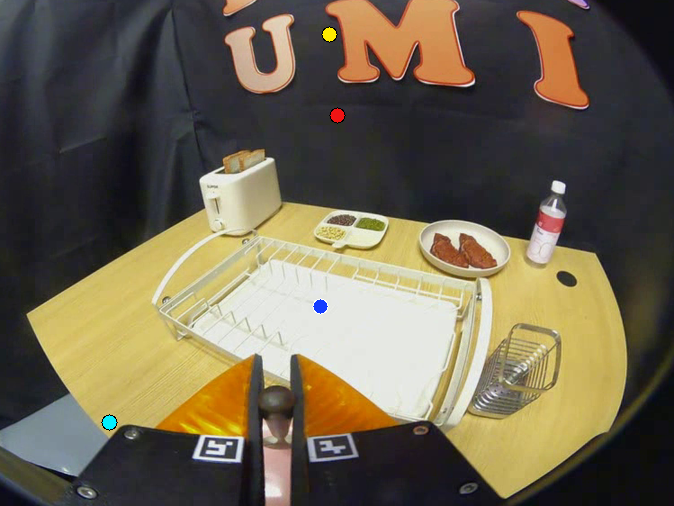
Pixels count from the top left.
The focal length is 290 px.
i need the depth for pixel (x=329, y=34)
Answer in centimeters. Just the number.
55.9

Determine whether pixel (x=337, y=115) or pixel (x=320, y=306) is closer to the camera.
pixel (x=320, y=306)

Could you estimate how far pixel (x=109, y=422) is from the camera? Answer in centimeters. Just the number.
22.1

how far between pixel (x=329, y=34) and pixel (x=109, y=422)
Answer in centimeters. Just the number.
99.5

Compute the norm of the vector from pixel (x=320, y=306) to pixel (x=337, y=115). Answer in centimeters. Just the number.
57.6

